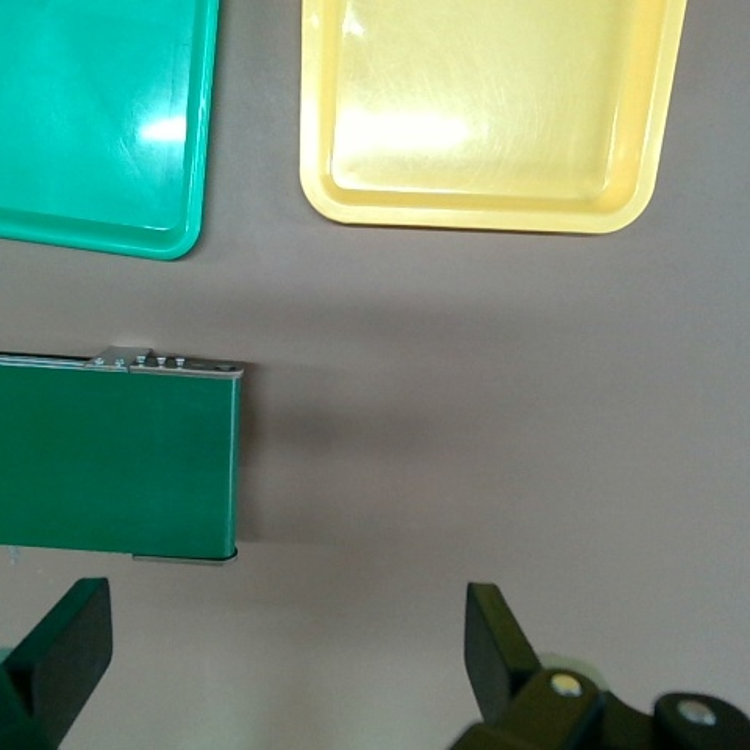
The green tray located at [46, 121] lands on which side, right or left, if the image is flipped side-to-side?
right
Where would the green tray located at [46, 121] land, bottom or top, once the image is given a quarter-turn counterclockwise?
bottom
